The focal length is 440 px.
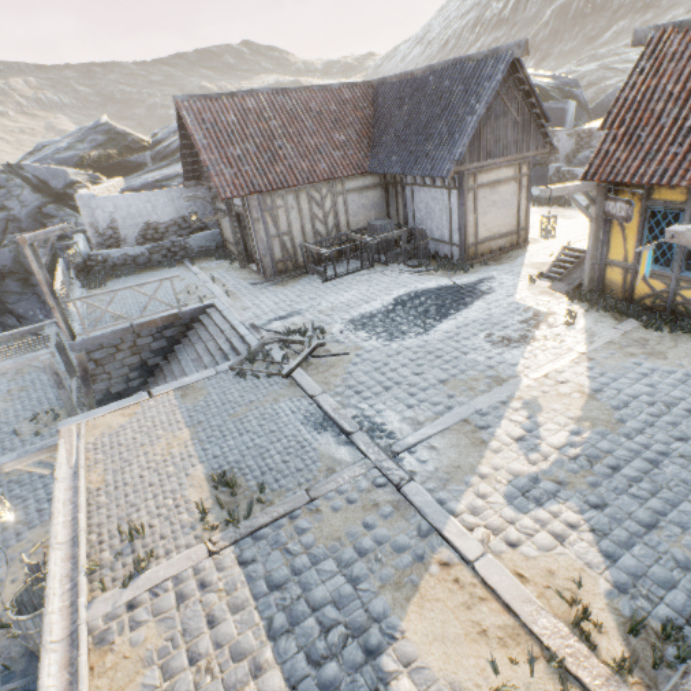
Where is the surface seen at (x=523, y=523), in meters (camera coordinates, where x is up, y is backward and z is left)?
(-2.20, -5.41, -2.23)

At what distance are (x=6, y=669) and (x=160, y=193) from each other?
1593cm

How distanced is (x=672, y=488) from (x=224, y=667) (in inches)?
223

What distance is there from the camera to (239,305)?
44.5 feet

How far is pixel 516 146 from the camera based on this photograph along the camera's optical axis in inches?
524

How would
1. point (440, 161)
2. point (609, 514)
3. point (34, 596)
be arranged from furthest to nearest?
point (440, 161)
point (34, 596)
point (609, 514)

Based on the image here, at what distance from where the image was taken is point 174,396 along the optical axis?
939cm

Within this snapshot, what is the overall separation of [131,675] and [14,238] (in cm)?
2545

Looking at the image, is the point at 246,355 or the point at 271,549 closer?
the point at 271,549

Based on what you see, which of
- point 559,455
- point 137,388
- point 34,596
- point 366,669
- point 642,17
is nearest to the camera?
point 366,669

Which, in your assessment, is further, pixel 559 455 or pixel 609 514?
pixel 559 455

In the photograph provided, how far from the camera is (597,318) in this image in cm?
969

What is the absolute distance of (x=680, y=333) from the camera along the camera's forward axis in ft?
28.4

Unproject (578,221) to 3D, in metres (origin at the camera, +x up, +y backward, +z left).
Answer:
(5.03, -16.90, -9.44)

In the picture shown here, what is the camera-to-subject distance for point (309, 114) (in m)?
15.8

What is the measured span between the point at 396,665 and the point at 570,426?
14.2ft

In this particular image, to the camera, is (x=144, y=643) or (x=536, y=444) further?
(x=536, y=444)

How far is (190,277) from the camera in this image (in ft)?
55.4

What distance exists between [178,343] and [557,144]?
2258 centimetres

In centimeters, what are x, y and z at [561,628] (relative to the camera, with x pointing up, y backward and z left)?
(-275, -428, -212)

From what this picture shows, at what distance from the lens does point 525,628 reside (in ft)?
14.4

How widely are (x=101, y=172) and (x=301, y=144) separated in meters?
21.6

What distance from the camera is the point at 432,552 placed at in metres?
5.29
